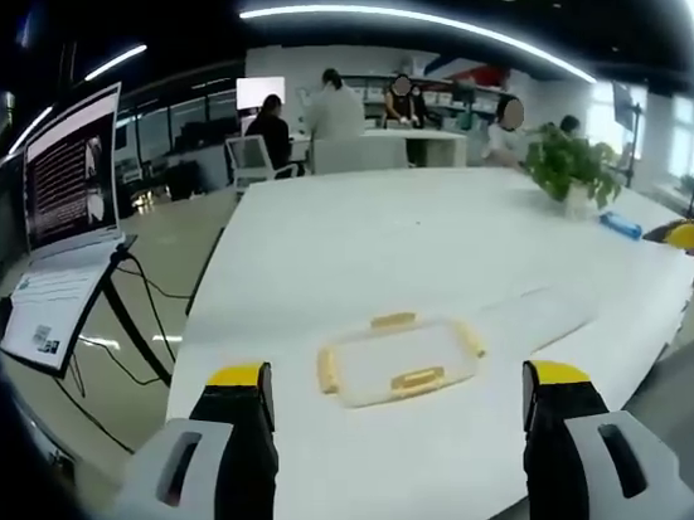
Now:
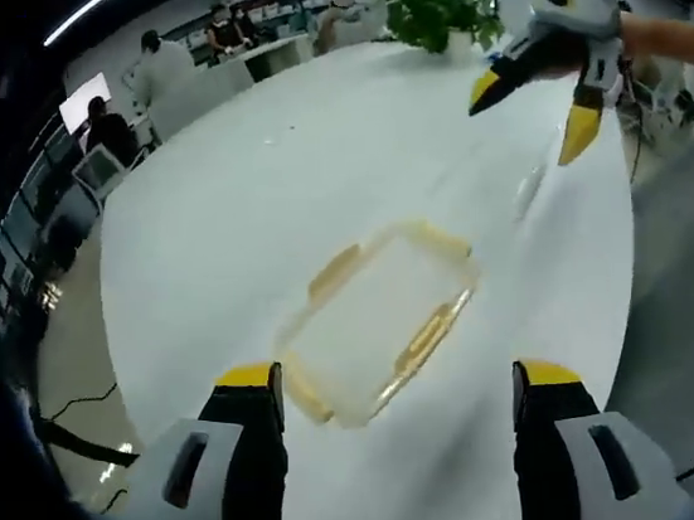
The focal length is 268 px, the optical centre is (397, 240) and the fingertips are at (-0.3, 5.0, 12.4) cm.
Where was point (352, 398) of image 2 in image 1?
[355, 389]
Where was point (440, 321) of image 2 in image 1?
[433, 376]
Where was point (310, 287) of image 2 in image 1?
[372, 321]
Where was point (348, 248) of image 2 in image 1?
[407, 312]
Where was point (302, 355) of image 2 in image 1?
[342, 352]
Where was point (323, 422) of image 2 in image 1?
[327, 392]
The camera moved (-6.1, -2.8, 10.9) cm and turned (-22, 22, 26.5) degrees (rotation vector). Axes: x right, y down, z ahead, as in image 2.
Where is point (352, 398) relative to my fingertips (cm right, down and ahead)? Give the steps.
Same point in image 1: (355, 389)
Lens distortion: significant, but it mostly cancels in the depth
Corrected for the turn = (355, 389) rotated by (22, -22, -26.5) degrees = (303, 308)
Disparity in y = 308 − 398 = -90 px
Pixels from centre = 308 − 240 = 68 px
Depth = (focal length × move down − pixels from centre × move ahead) / disparity = (268 × (-2.8) − 68 × 10.9) / (-90) = (-750.4 − 741.2) / (-90) = -1491.6 / (-90) = 16.6 cm
Right of the camera ≈ -3.2 cm
Down from the camera ≈ 11.4 cm
Offset = (right, down, depth) − fingertips = (-3.2, 11.4, 16.6) − (-0.3, 5.0, 12.4) = (-2.9, 6.4, 4.2) cm
Would closing now pinch that exact spot? no
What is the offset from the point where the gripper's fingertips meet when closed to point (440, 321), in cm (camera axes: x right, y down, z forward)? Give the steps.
Same point in image 1: (433, 376)
Lens distortion: too large to triangulate
Estimated depth ≈ 19.9 cm
Right of the camera ≈ 3.3 cm
Down from the camera ≈ 6.3 cm
Offset = (right, down, depth) − fingertips = (3.3, 6.3, 19.9) − (-0.3, 5.0, 12.4) = (3.6, 1.3, 7.5) cm
Would closing now pinch that exact spot? no
